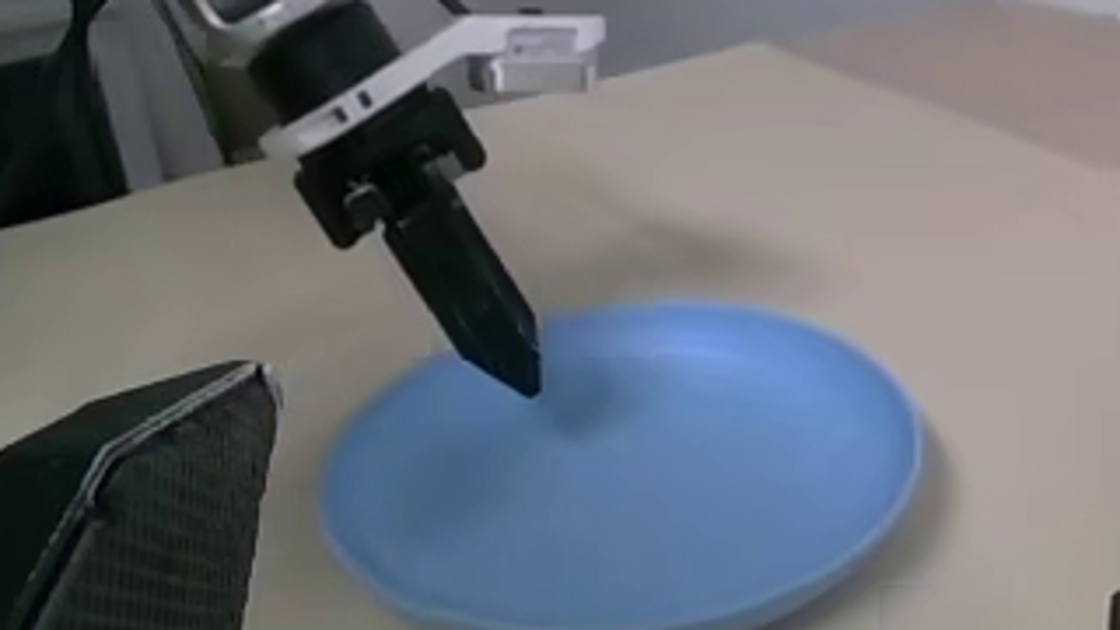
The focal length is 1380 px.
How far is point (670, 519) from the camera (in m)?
0.428
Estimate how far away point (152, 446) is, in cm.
7.8
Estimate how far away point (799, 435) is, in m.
0.464
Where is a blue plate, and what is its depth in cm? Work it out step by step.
Pixel: (712, 460)
Edge pixels: (332, 543), (919, 426)
Span in the image = sqrt((919 - 332)**2 + (543 - 426)**2) = 599 px
Real span ~ 18.6 cm
Distance from the camera = focal length * real span / span in the image = 1380 * 18.6 / 599 = 42.9 cm
